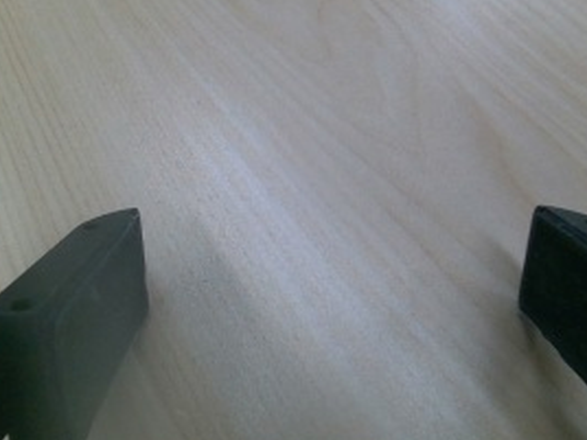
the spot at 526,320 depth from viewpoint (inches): 4
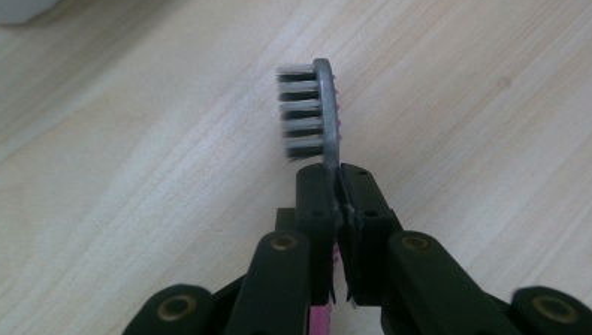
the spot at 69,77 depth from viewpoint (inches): 5
